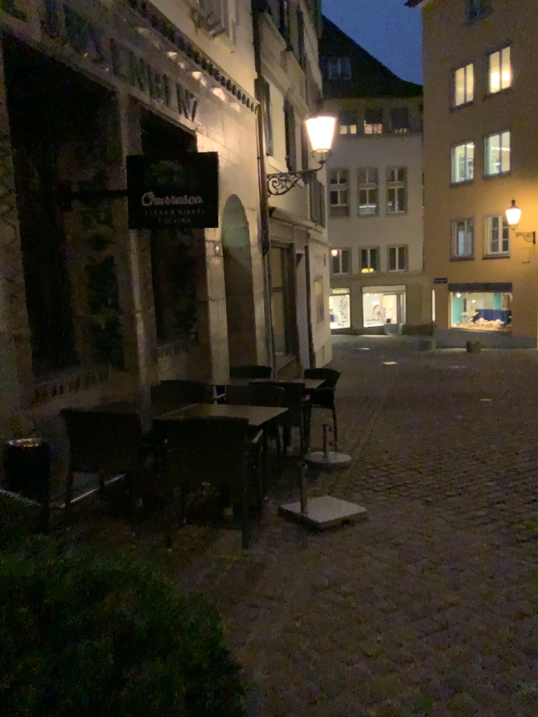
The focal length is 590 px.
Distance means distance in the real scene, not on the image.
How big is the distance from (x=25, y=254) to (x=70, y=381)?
49.7 inches

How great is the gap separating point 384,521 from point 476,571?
873 millimetres

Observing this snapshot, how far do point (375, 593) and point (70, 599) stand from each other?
207 cm

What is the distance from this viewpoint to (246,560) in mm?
3266

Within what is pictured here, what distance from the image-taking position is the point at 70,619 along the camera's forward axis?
0.96 meters

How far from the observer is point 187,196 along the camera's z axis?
4832mm

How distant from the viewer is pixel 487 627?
2.44 m

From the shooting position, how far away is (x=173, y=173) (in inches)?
191

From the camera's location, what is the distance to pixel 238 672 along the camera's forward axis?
1.36 m

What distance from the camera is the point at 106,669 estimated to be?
2.99ft

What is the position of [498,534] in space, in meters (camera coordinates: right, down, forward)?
(1.34, 1.07, 3.44)

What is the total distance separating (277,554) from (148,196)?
3.05 m

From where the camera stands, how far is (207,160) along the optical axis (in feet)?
16.2

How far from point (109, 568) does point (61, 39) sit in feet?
14.1

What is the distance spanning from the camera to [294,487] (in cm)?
468

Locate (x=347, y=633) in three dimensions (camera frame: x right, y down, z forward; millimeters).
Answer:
(330, 1170, 2447)

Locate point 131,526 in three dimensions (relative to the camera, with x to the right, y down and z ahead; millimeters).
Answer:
(-869, 1124, 3771)
